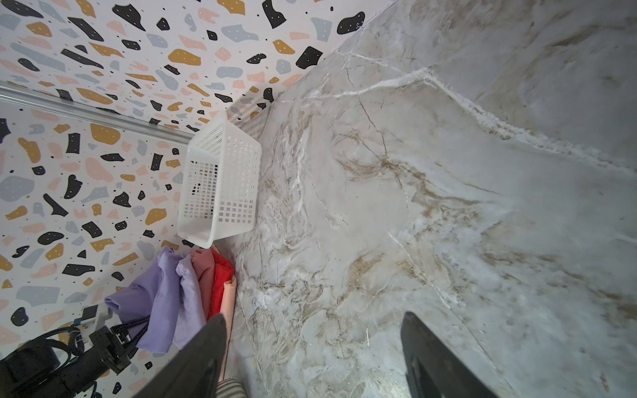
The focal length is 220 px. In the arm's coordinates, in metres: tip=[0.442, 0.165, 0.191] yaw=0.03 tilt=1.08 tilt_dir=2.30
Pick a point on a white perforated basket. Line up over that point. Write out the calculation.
White perforated basket: at (217, 202)
Where the gripper would land: (456, 292)
Error right in the picture ≈ -0.339 m
Error up in the picture ≈ 0.127 m
Picture right, in the arm's axes = (cos(yaw), sin(yaw)) = (cos(0.03), sin(0.03)) = (1.000, 0.030)
Picture up, in the arm's axes = (-sin(yaw), cos(yaw)) = (-0.030, 1.000)
Move = error right * picture right + error up * picture up = -0.339 * (1.000, 0.030) + 0.127 * (-0.030, 1.000) = (-0.343, 0.117) m
Target = tip + move = (0.442, 0.165) + (-0.343, 0.117) = (0.099, 0.282) m
Distance to move = sqrt((-0.343)^2 + 0.117^2) = 0.362 m
Lined up already (within 0.02 m)? 0.362 >= 0.02, so no
